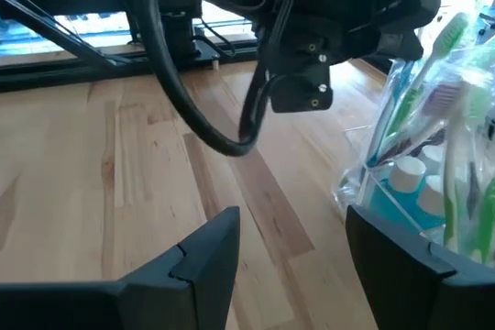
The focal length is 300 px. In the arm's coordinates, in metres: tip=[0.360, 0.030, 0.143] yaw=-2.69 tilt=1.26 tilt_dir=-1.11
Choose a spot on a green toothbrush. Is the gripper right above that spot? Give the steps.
Green toothbrush: pixel (490, 210)
Spot straight below the gripper: below the image
Error right in the image ≈ 0.124 m
Error up in the image ≈ 0.051 m
Image right, in the arm's axes = (cos(yaw), sin(yaw)) = (cos(-2.69), sin(-2.69)) = (-0.900, -0.436)
Image up, in the arm's axes = (-sin(yaw), cos(yaw)) = (0.436, -0.900)
Move = error right × image right + error up × image up = 0.124 × (-0.900, -0.436) + 0.051 × (0.436, -0.900) = (-0.089, -0.100) m
Target = tip + move = (0.360, 0.030) + (-0.089, -0.100) = (0.271, -0.070) m
Distance to move = √((-0.089)² + (-0.100)²) = 0.134 m
Lined up (within 0.02 m)? 0.134 ≥ 0.02, so no
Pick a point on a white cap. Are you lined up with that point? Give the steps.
White cap: pixel (407, 173)
Spot straight below the gripper: below the image
Error right in the image ≈ 0.090 m
Error up in the image ≈ 0.096 m
Image right, in the arm's axes = (cos(yaw), sin(yaw)) = (cos(-2.69), sin(-2.69)) = (-0.900, -0.436)
Image up, in the arm's axes = (-sin(yaw), cos(yaw)) = (0.436, -0.900)
Move = error right × image right + error up × image up = 0.090 × (-0.900, -0.436) + 0.096 × (0.436, -0.900) = (-0.039, -0.126) m
Target = tip + move = (0.360, 0.030) + (-0.039, -0.126) = (0.321, -0.096) m
Distance to move = √((-0.039)² + (-0.126)²) = 0.132 m
Lined up (within 0.02 m)? 0.132 ≥ 0.02, so no
